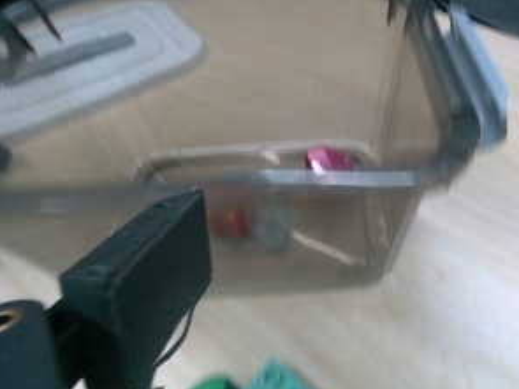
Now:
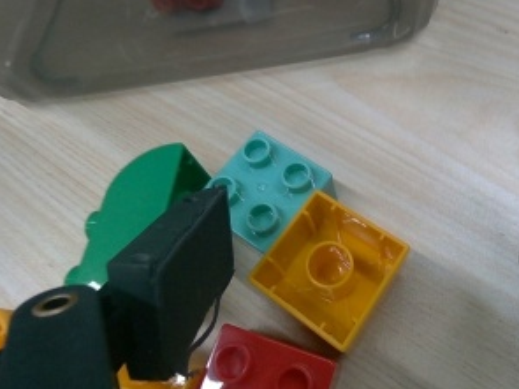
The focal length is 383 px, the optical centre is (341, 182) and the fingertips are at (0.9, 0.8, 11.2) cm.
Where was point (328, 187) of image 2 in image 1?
out of view
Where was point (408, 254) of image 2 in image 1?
out of view
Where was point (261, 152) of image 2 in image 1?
[275, 379]
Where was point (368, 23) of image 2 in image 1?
[352, 262]
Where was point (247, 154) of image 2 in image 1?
[264, 379]
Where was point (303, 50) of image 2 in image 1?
[307, 282]
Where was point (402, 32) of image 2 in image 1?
[375, 270]
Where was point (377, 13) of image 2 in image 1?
[359, 248]
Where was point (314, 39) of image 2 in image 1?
[315, 273]
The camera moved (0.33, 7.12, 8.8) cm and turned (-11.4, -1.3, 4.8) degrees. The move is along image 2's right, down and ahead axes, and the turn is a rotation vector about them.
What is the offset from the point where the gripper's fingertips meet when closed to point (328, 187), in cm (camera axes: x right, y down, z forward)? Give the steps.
In image 1: out of view, so can't triangulate
Depth ≈ 12.1 cm
Right of the camera = (x - centre x) · depth / focal length = (328 - 341) · 12.1 / 383 = -0.4 cm
Down from the camera = (y - centre y) · depth / focal length = (187 - 182) · 12.1 / 383 = 0.2 cm
Offset = (right, down, depth) - fingertips = (-0.4, 0.2, 12.1) - (0.9, 0.8, 11.2) = (-1.3, -0.6, 0.9) cm
Between the fingers? maybe
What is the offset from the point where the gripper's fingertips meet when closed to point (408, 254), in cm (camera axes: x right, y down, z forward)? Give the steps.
In image 1: out of view, so can't triangulate
Depth ≈ 12.4 cm
Right of the camera = (x - centre x) · depth / focal length = (408 - 341) · 12.4 / 383 = 2.2 cm
Down from the camera = (y - centre y) · depth / focal length = (254 - 182) · 12.4 / 383 = 2.3 cm
Offset = (right, down, depth) - fingertips = (2.2, 2.3, 12.4) - (0.9, 0.8, 11.2) = (1.3, 1.5, 1.2) cm
Between the fingers? maybe
